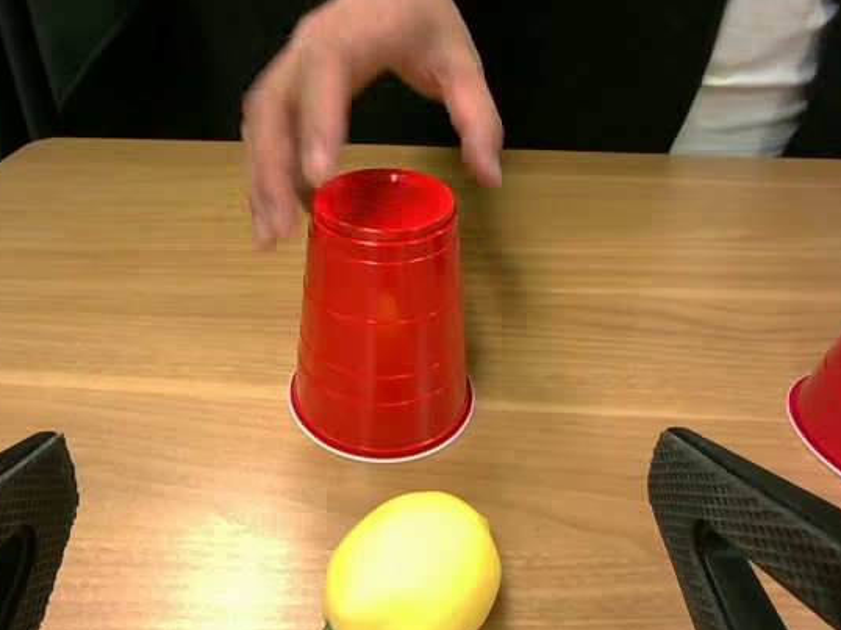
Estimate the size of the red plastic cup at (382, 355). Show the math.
Actual size ≈ 13.4 cm
Endpoints: (382, 169), (382, 460)
Apparent size = 460 - 169 = 291 px
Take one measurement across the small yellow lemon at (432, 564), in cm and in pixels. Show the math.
Actual size ≈ 5.8 cm
Endpoints: (330, 564), (499, 564)
Apparent size = 499 - 330 = 169 px
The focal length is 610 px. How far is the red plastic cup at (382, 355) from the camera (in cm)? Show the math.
Depth = focal length · actual size / apparent size = 610 · 13.4 / 291 = 28.1 cm
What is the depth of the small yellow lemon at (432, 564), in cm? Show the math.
Depth = focal length · actual size / apparent size = 610 · 5.8 / 169 = 20.9 cm
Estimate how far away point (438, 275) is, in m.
0.251
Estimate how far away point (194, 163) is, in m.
0.581
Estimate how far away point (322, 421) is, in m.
0.290
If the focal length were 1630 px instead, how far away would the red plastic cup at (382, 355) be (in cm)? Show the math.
Depth = focal length · actual size / apparent size = 1630 · 13.4 / 291 = 75.1 cm
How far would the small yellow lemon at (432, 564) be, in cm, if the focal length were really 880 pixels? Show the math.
Depth = focal length · actual size / apparent size = 880 · 5.8 / 169 = 30.2 cm
